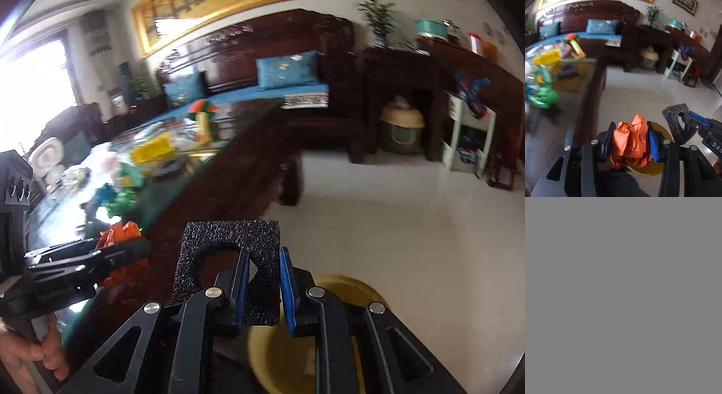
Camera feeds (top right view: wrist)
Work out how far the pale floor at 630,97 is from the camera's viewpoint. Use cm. ~95.3 centimeters
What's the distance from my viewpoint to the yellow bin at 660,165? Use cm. ~36.7 centimeters
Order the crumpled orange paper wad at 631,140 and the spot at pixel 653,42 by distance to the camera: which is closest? the crumpled orange paper wad at 631,140
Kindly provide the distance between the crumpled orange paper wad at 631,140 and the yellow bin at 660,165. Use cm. ~45.5 centimeters
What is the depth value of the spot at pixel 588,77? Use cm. ~23.3 centimeters
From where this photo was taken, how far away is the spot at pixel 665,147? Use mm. ~66 millimeters
